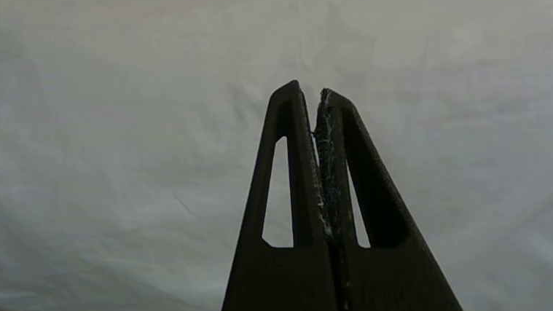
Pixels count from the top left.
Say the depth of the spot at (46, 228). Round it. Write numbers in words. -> Fifteen inches.
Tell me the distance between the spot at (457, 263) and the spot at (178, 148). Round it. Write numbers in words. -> Eight inches.
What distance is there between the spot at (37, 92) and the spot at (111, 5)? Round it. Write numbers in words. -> Four inches.
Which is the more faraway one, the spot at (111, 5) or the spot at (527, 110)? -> The spot at (111, 5).
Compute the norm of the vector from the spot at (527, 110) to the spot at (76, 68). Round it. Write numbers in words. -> Fourteen inches.
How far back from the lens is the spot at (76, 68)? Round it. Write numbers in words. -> Fifteen inches.
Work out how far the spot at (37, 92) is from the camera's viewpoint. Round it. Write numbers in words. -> Fifteen inches.
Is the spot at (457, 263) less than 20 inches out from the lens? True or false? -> True.
